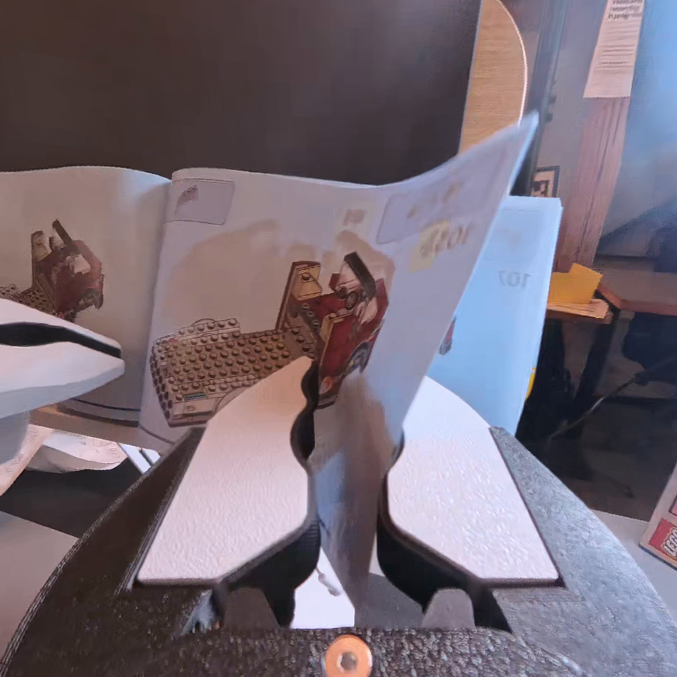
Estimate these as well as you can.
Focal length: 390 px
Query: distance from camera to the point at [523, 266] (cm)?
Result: 16.8
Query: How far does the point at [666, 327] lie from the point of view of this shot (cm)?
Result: 162.0
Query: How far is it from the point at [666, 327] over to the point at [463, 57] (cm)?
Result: 194.4
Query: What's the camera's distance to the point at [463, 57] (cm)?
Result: 18.5
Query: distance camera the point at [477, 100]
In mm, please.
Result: 184
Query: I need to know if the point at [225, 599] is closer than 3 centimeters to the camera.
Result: no
